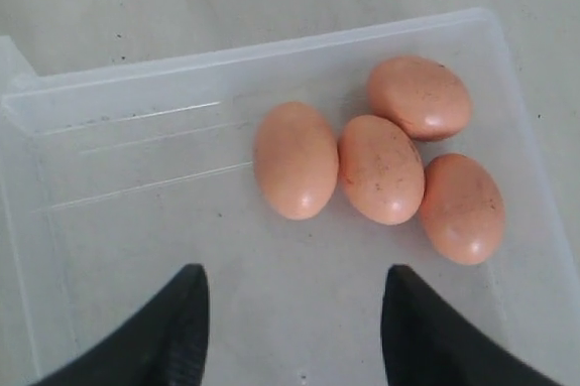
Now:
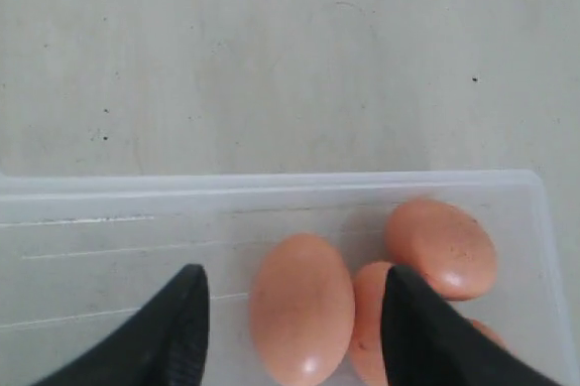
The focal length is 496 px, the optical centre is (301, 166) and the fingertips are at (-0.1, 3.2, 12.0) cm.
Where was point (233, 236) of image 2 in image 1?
[238, 118]
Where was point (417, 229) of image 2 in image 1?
[392, 83]
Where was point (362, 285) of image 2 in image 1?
[347, 136]
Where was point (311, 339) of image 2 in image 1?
[304, 180]
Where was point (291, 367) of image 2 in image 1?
[291, 203]
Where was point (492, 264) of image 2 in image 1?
[465, 101]
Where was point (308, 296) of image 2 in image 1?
[298, 149]
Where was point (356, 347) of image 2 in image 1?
[345, 182]
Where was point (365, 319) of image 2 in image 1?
[349, 160]
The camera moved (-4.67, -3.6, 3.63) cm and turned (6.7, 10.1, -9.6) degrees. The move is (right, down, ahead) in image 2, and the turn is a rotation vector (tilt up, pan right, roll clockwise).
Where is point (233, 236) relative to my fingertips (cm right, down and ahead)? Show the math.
Same point in image 1: (238, 118)
Lens distortion: small
With the camera's turn undone = (238, 118) rotated by (-6.7, -10.1, 9.6) degrees = (152, 158)
Disparity in x = 152 − 233 = -81 px
Pixels from centre = 152 − 301 = -149 px
Depth = (focal length × move right − pixels from centre × move ahead) / disparity = (496 × (-4.67) − (-149) × 3.63) / (-81) = (-2316.32 − (-540.87)) / (-81) = -1775.45 / (-81) = 21.9 cm
Right of the camera = (x − centre x) × depth / focal length = (233 − 301) × 21.9 / 496 = -3.0 cm
Down from the camera = (y − centre y) × depth / focal length = (236 − 166) × 21.9 / 496 = 3.1 cm
From the fingertips = (right, down, depth) − fingertips = (-3.0, 3.1, 21.9) − (-0.1, 3.2, 12.0) = (-2.9, -0.1, 9.9) cm
Would the fingertips close on that exact spot? no
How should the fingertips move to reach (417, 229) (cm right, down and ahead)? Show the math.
Same point in image 1: (392, 83)
Lens distortion: small
With the camera's turn undone = (392, 83) rotated by (-6.7, -10.1, 9.6) degrees = (311, 151)
Disparity in x = 311 − 417 = -106 px
Pixels from centre = 311 − 301 = 10 px
Depth = (focal length × move right − pixels from centre × move ahead) / disparity = (496 × (-4.67) − 10 × 3.63) / (-106) = (-2316.32 − 36.3) / (-106) = -2352.62 / (-106) = 22.2 cm
Right of the camera = (x − centre x) × depth / focal length = (417 − 301) × 22.2 / 496 = 5.2 cm
Down from the camera = (y − centre y) × depth / focal length = (229 − 166) × 22.2 / 496 = 2.8 cm
From the fingertips = (right, down, depth) − fingertips = (5.2, 2.8, 22.2) − (-0.1, 3.2, 12.0) = (5.3, -0.4, 10.2) cm
Would the fingertips close on that exact spot? no
